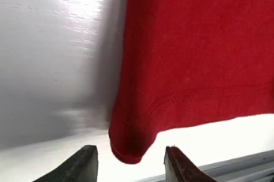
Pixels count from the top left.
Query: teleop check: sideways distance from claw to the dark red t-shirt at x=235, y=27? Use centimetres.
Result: Roughly 5.3 cm to the right for the dark red t-shirt at x=235, y=27.
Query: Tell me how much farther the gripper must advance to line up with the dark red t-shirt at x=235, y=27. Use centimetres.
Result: 5.2 cm along the approach axis.
